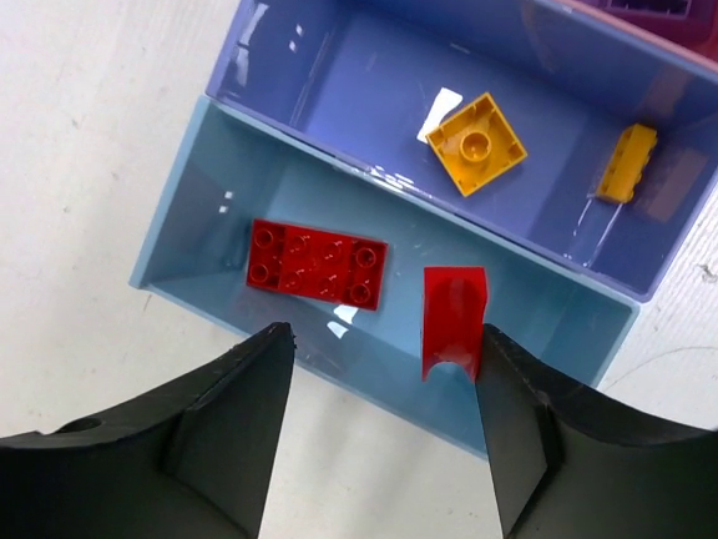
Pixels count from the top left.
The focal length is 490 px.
**Locate the light blue bin at x=239, y=172 first; is the periwinkle bin at x=350, y=61 on its left or right side in the image? Answer in JSON.**
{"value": "right"}

**Going by the image alone, is the yellow-orange lego at x=475, y=145 on the right or the left of the red lego at x=303, y=261? Answer in JSON.**
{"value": "right"}

**Picture-wise, does getting the periwinkle bin at x=350, y=61 to the red lego at x=303, y=261 require moving it down or up? Answer in JSON.**
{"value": "down"}

**Considering only the vertical axis of the image, is the red lego at x=303, y=261 down or up from the yellow-orange lego at x=475, y=145? Answer in JSON.**
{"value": "down"}

**Does the yellow-orange lego at x=475, y=145 come in wider than 2 cm? Answer in JSON.**
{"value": true}

